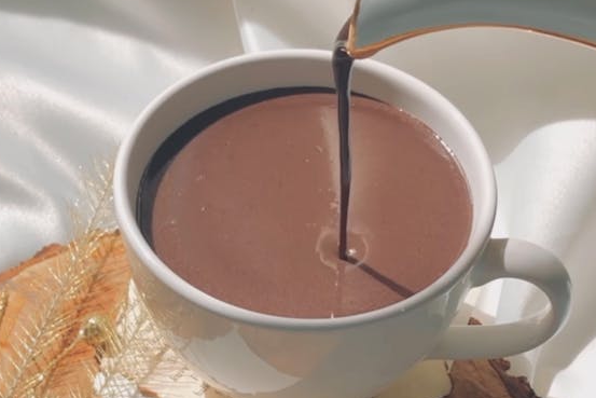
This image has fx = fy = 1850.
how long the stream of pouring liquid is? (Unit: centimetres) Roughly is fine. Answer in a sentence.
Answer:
I'd put the stream of pouring liquid at 6cm.
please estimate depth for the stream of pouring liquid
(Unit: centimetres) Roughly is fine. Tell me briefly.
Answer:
Approximately 49cm.
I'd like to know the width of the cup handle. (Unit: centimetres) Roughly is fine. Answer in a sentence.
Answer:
My estimate is 3cm.
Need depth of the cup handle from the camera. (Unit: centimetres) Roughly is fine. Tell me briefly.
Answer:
Looks like 50cm.
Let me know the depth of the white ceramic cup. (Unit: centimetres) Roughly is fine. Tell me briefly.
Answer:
45cm, roughly.
